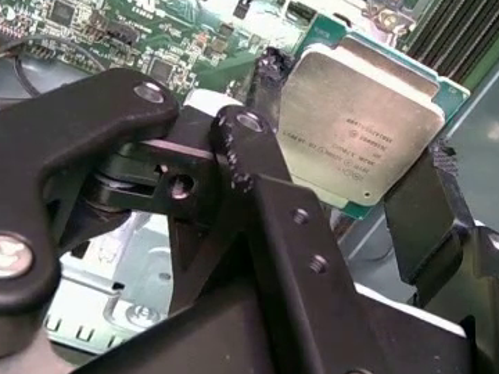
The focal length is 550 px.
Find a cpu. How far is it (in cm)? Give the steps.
Location: (362, 129)
Edge pixels: (283, 86), (416, 157)
Size in the image = √((416 − 283)² + (157 − 86)²) = 151 px
Real size ≈ 4.2 cm
Depth = focal length × real size ÷ size in the image = 550 × 4.2 ÷ 151 = 15.3 cm
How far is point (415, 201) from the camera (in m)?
0.145
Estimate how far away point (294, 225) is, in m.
0.085
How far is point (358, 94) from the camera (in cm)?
14.0
